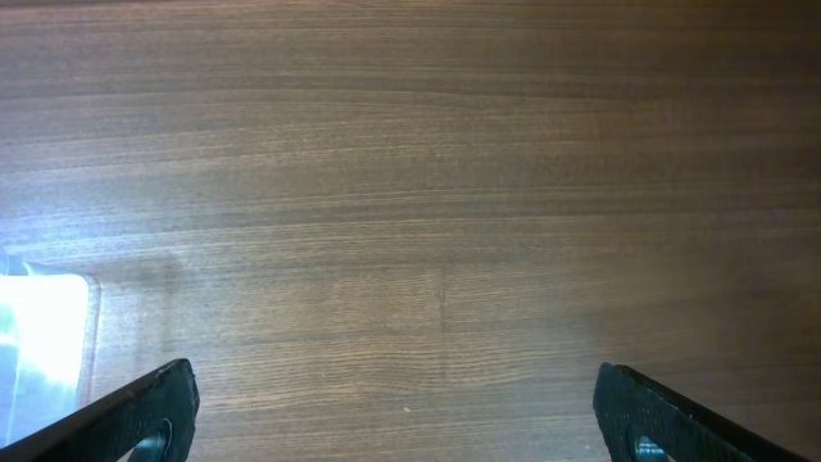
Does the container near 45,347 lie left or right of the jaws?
left
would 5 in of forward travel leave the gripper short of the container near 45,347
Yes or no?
Yes
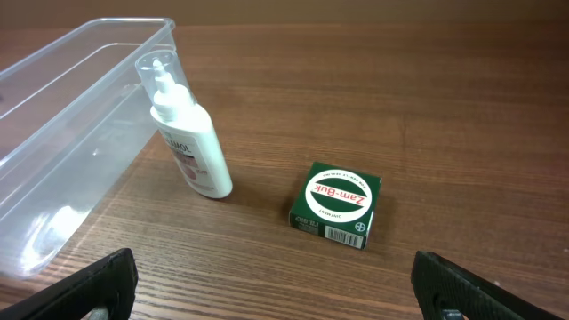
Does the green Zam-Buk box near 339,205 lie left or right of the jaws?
right
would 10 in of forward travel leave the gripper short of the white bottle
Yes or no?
No
